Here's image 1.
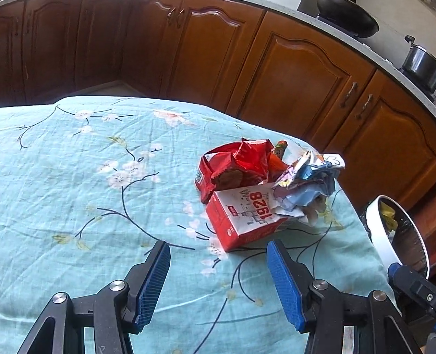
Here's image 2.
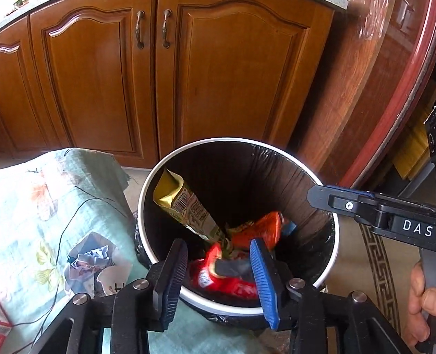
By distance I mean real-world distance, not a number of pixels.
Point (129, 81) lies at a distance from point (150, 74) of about 6.4 centimeters.
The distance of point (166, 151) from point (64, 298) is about 59.4 centimeters.
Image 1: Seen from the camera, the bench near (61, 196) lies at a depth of 18.1 centimeters.
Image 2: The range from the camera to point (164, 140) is 66.0 centimeters.
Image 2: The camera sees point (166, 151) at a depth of 68.9 centimeters.
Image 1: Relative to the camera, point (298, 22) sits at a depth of 56.4 centimeters.
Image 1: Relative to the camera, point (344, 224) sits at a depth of 27.6 centimeters.
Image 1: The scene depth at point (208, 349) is 13.0 centimeters.
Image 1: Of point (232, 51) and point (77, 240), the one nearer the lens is point (77, 240).
